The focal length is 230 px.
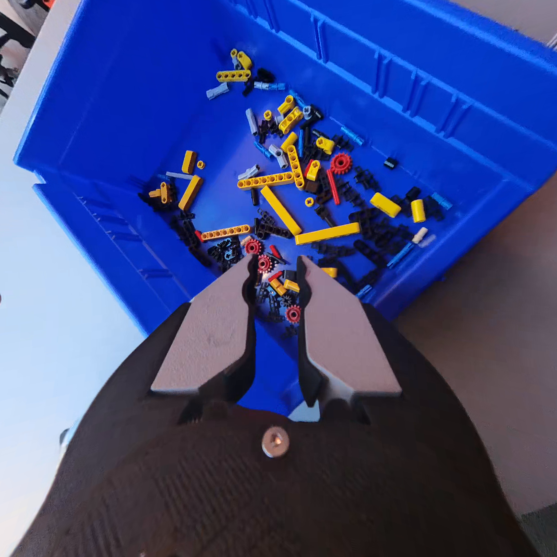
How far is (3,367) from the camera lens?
0.400 metres

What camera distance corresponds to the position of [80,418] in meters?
0.330

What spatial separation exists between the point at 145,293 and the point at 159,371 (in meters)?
0.118

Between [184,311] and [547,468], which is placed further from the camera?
[547,468]

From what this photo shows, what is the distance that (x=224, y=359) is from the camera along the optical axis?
0.072 m

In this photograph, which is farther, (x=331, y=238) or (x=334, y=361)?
(x=331, y=238)

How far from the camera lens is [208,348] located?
0.246 feet

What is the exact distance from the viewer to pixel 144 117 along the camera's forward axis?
22.8 centimetres

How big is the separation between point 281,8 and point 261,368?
0.807 feet

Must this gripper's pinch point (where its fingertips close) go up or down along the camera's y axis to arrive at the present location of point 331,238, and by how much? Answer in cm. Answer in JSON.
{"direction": "up", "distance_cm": 2.0}

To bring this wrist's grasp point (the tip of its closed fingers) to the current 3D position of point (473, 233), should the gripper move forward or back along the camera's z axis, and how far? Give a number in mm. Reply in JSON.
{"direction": "back", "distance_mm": 20}

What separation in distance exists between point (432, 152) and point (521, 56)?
0.214ft

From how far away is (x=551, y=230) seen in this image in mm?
159

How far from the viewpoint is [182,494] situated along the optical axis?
1.68 inches

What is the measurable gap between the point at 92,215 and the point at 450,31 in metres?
0.251

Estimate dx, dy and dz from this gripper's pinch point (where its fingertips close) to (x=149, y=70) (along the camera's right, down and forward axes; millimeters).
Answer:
(-114, -169, 55)

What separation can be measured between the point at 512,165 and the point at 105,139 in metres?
0.306

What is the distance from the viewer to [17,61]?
140.8 centimetres

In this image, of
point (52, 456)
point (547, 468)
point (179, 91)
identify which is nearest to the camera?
point (547, 468)

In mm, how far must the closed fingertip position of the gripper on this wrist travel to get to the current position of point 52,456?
498

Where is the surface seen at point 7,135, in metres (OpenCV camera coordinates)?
(-0.433, -0.230, 0.374)

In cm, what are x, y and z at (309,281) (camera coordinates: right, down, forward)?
(1.4, 0.1, 10.7)

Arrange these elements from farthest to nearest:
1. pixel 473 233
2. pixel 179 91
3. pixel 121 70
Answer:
pixel 179 91, pixel 121 70, pixel 473 233

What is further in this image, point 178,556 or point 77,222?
point 77,222

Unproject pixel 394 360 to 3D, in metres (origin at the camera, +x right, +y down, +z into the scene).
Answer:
(0.035, 0.025, 0.071)

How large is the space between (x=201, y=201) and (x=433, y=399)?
254 millimetres

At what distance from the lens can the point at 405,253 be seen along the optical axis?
0.597 feet
